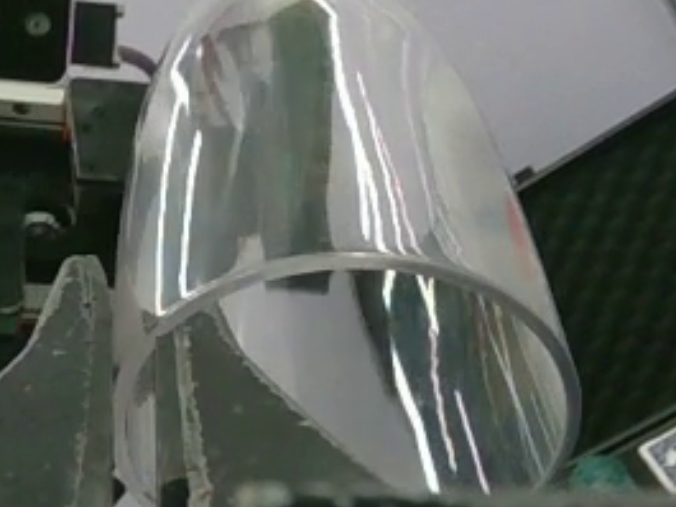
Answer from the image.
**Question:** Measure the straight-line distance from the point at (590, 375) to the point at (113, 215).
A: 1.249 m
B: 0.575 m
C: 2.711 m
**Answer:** B

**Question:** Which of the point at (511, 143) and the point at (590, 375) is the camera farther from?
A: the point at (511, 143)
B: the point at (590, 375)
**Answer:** A

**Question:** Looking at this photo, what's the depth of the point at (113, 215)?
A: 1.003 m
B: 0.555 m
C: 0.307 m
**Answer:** C

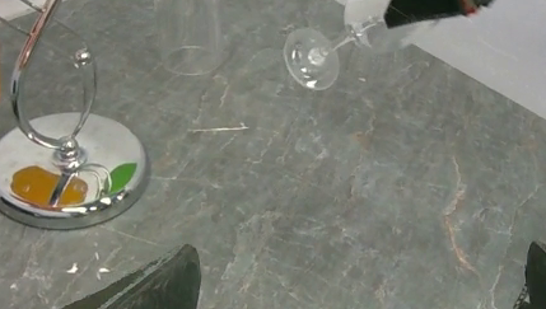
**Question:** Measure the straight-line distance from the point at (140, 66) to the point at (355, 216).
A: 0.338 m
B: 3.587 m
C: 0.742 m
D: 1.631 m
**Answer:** A

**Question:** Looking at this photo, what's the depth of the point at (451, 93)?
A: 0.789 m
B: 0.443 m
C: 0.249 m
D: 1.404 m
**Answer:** A

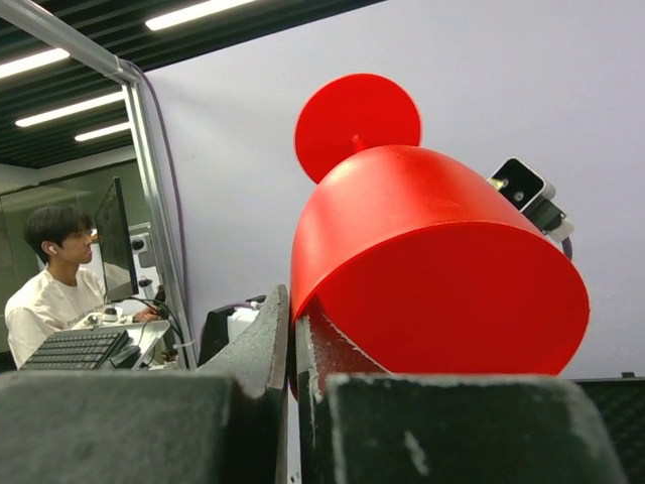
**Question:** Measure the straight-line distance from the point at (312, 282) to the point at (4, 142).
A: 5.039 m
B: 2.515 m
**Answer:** A

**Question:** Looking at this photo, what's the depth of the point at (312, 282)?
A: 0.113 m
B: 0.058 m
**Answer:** A

